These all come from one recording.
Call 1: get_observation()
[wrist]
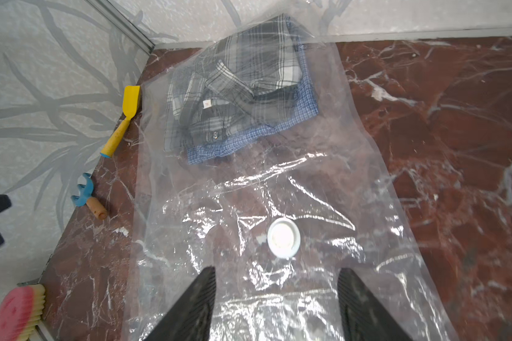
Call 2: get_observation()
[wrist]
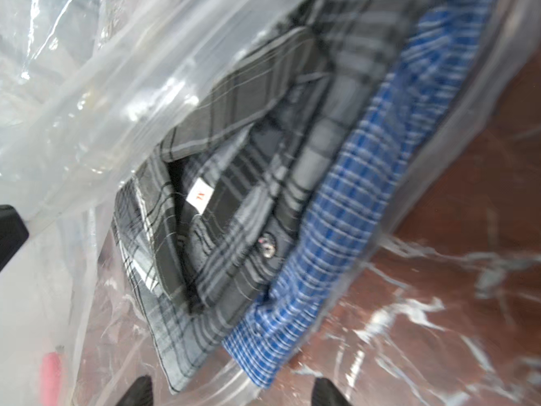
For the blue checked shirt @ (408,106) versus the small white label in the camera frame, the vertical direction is up.
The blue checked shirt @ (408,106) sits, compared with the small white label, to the right in the photo.
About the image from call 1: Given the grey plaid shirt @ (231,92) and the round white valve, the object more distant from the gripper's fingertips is the grey plaid shirt.
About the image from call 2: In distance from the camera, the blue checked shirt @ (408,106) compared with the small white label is closer.
